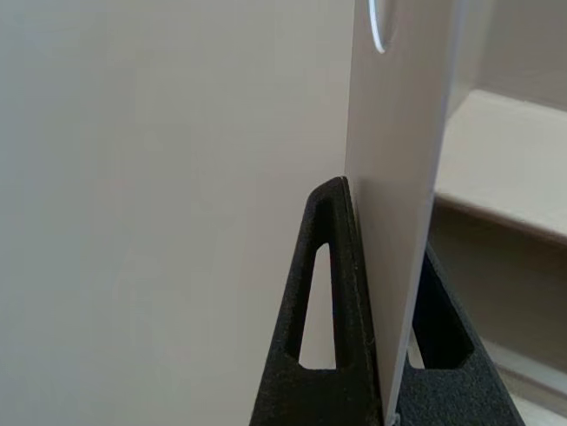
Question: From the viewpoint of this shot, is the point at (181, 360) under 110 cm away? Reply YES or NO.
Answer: YES

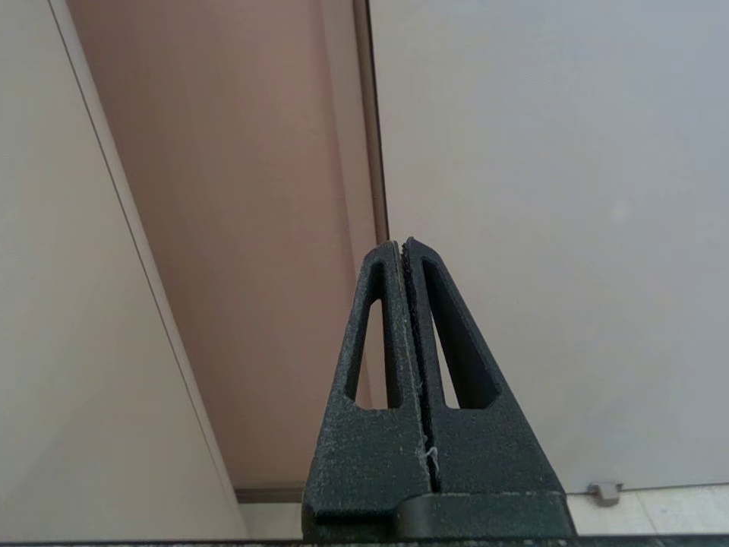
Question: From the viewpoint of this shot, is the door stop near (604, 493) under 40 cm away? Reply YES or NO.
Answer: NO

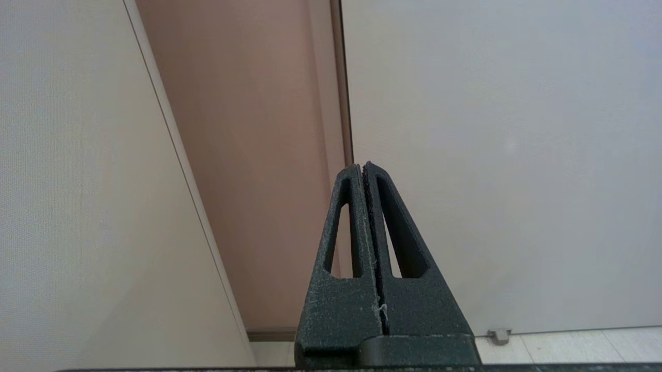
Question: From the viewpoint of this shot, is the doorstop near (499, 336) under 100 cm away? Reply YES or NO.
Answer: YES

